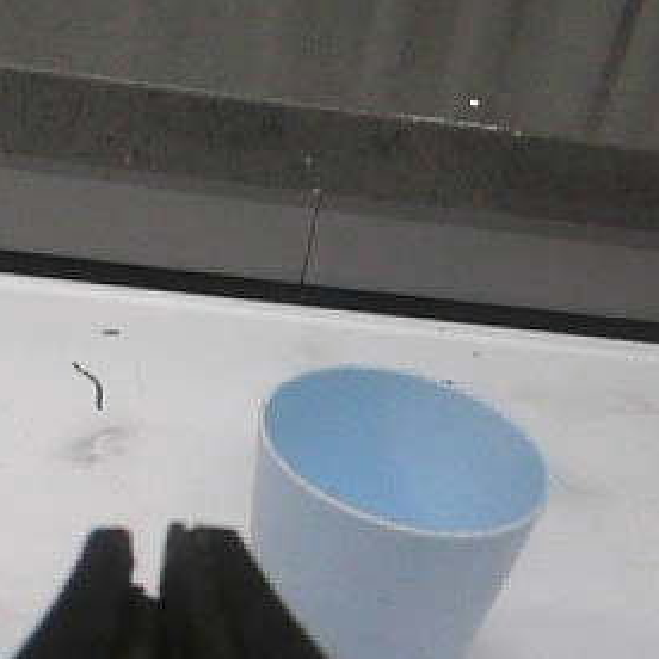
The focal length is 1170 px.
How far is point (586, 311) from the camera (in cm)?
56.4
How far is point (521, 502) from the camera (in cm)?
30.8
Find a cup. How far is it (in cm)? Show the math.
Pixel: (399, 538)
Edges: (256, 463), (497, 594)
Size in pixels = √((497 − 256)² + (594 − 463)²) = 274 px
True size ≈ 6.9 cm
Distance from the camera = focal length × true size / size in pixels = 1170 × 6.9 / 274 = 29.5 cm
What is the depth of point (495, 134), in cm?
51.0
